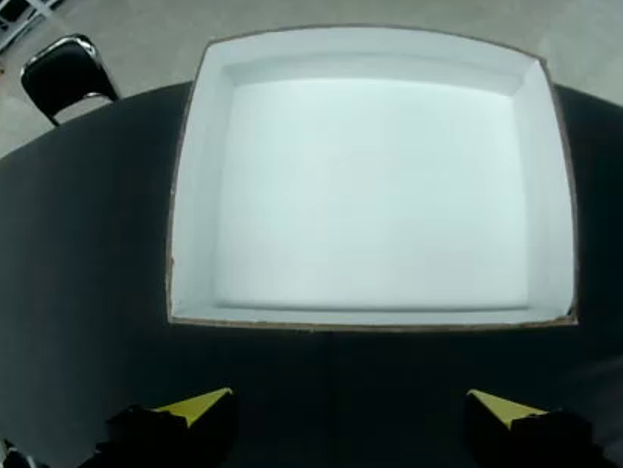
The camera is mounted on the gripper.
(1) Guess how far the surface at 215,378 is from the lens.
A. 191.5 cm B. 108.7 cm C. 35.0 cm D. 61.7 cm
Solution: C
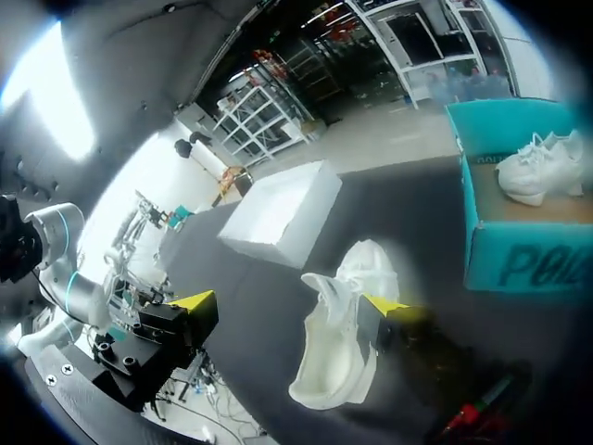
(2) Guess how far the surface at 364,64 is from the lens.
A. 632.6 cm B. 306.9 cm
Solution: B
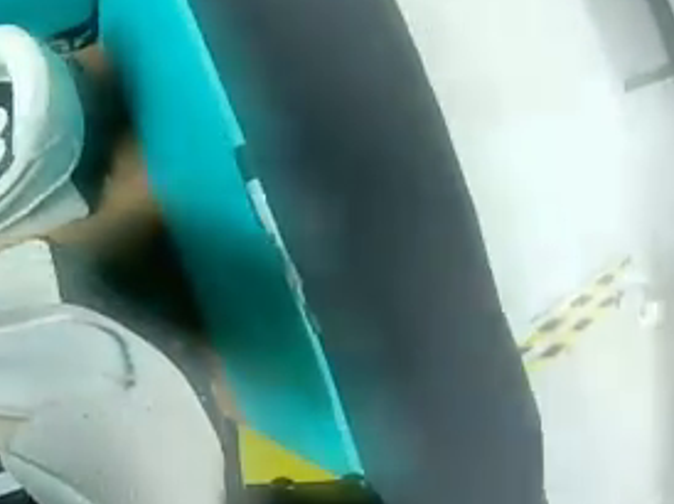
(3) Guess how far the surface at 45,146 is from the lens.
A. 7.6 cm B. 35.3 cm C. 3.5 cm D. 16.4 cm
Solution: D
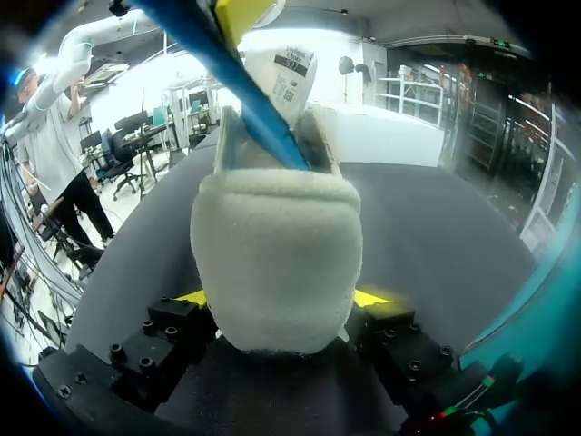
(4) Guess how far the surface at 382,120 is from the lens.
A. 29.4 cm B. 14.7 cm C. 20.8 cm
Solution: A
